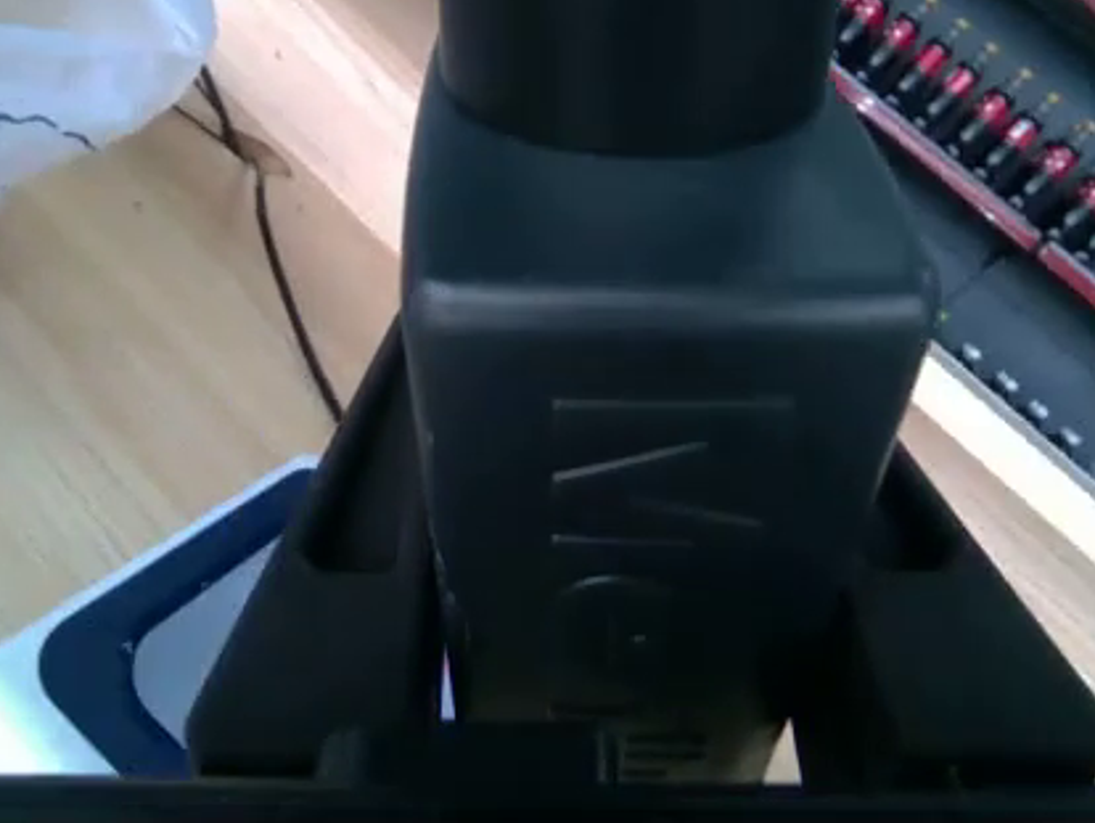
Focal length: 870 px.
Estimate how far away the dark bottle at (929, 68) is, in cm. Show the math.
Real size ≈ 21.2 cm
Opposite edges: (896, 106), (969, 23)
Size in the image = sqrt((969 - 896)^2 + (106 - 23)^2) = 111 px
Depth = focal length * real size / size in the image = 870 * 21.2 / 111 = 166.2 cm
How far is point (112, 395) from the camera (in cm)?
29.7
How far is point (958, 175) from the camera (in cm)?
160.9
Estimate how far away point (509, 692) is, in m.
0.08
